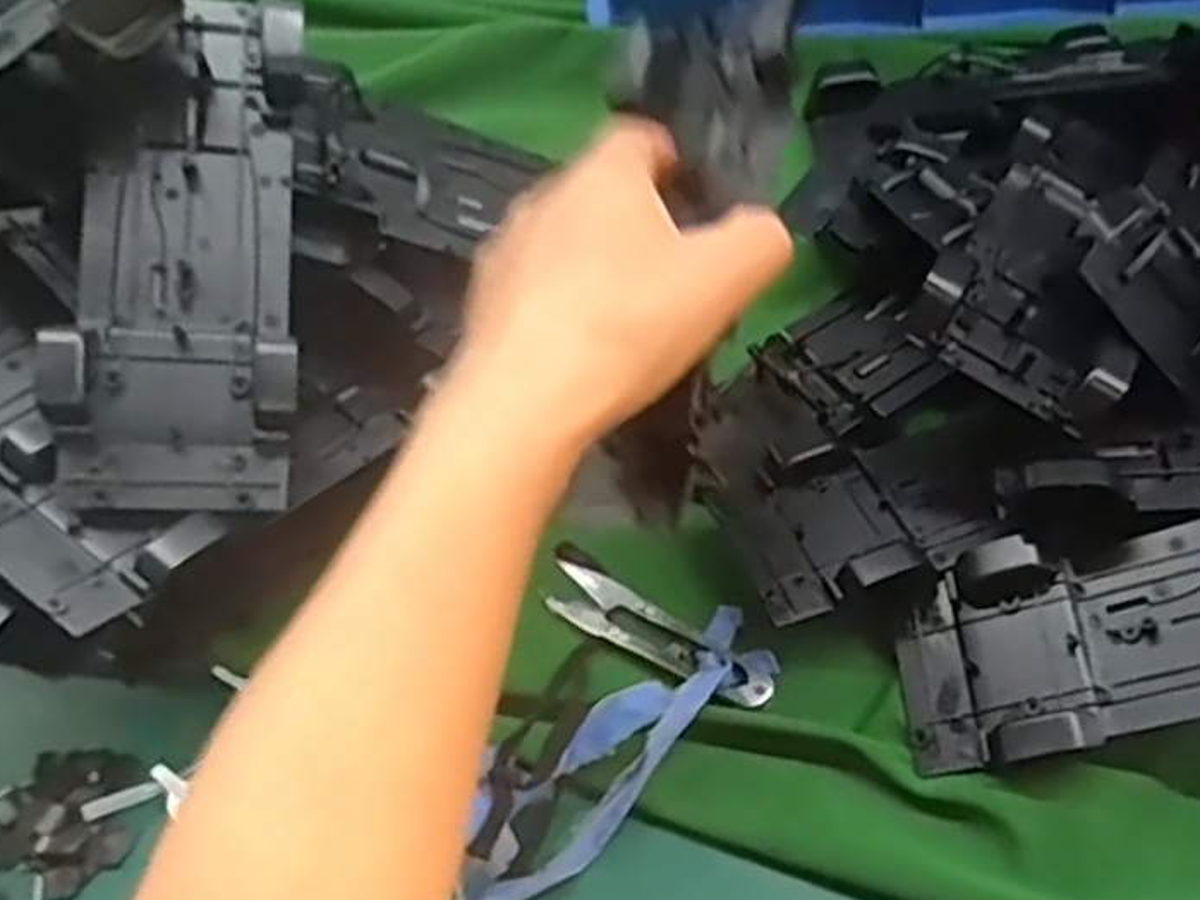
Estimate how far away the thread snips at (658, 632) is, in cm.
42.6
